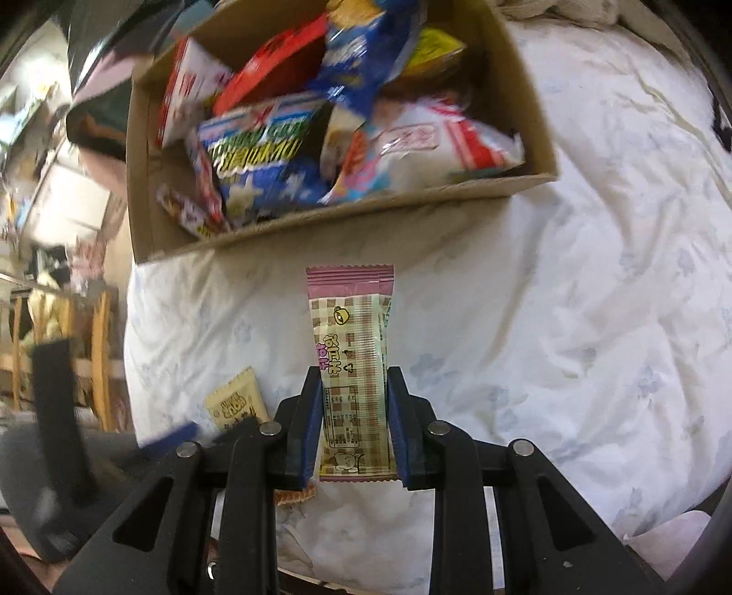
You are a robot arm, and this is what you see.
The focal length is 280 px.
### What depth would a depth sensor at the camera report for pixel (414, 155)? Give it in inches. Format: JSON
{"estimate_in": 5.0}

### What is the depth value of the checked wafer bar? Give it in inches. Format: JSON
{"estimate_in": 4.3}

### Where in the image can you see the bed? Format: JSON
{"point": [572, 321]}

### Where in the image do you see the cardboard box, and how far from the camera (in inches)? Format: JSON
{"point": [347, 209], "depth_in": 4.8}

### Need to know how much deeper pixel (409, 285) is than pixel (441, 100). Give it in inches. Format: JSON
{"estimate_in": 2.4}

